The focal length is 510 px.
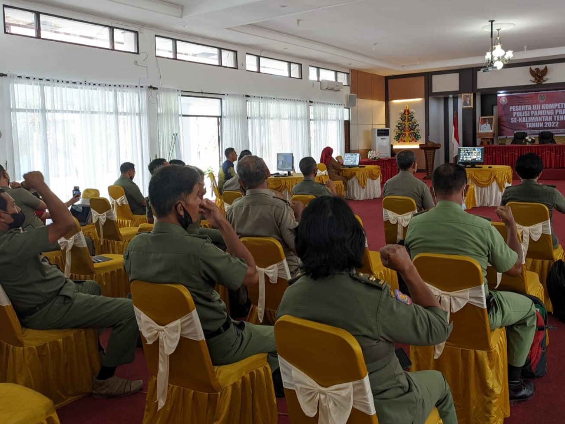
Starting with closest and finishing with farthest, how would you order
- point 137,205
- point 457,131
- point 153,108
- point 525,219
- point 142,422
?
point 142,422, point 525,219, point 137,205, point 153,108, point 457,131

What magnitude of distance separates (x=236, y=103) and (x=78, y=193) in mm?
7296

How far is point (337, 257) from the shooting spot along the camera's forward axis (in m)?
1.56

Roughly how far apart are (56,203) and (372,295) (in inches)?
73.6

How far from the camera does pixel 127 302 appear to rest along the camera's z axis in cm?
293

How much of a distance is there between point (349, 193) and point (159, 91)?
477 centimetres

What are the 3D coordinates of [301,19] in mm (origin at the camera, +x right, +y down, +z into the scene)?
(360, -3677, 9705)

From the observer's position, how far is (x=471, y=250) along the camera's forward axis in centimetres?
243

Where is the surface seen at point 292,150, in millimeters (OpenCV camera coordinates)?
(271, -1632, 13512)

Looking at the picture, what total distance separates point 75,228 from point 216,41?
9.32 m

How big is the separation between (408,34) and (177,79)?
17.3 feet

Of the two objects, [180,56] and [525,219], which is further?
[180,56]

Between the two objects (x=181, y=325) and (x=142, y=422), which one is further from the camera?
(x=142, y=422)

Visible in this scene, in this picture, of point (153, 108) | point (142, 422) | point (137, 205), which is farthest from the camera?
point (153, 108)

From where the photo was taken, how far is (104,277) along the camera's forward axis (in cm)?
416

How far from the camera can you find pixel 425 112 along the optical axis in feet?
55.5

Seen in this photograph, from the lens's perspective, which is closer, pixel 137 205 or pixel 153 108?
pixel 137 205

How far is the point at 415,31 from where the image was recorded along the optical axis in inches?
435

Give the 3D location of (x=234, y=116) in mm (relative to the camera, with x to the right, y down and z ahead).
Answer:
(-1083, -2183, 11664)

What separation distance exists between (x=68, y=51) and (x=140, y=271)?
24.5ft

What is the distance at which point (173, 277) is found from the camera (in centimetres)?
214

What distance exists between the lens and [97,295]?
10.2 ft

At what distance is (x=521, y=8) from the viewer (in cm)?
923
